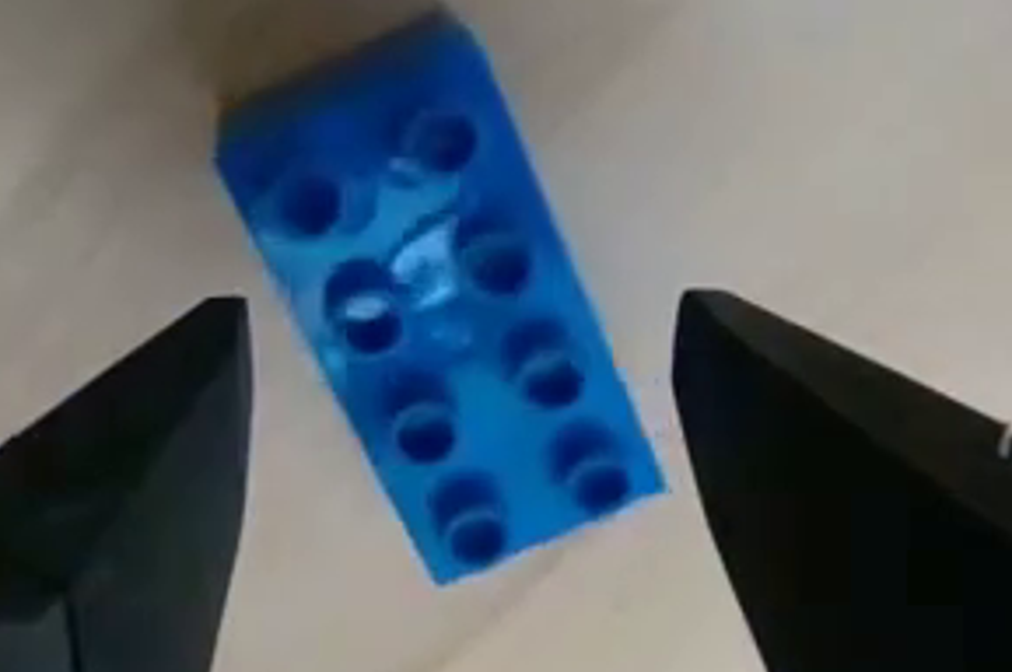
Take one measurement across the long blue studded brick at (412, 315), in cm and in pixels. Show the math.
Actual size: about 3.0 cm
Opposite edges: (318, 359), (563, 245)
Apparent size = sqrt((563 - 318)^2 + (359 - 245)^2) = 270 px
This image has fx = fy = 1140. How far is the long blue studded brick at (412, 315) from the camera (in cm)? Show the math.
Distance from the camera = focal length * actual size / apparent size = 1140 * 3.0 / 270 = 12.7 cm
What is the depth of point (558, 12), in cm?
14.0
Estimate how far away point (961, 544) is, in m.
0.063
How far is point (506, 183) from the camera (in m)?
0.125
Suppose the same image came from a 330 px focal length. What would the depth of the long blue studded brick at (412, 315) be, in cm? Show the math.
Distance from the camera = focal length * actual size / apparent size = 330 * 3.0 / 270 = 3.7 cm
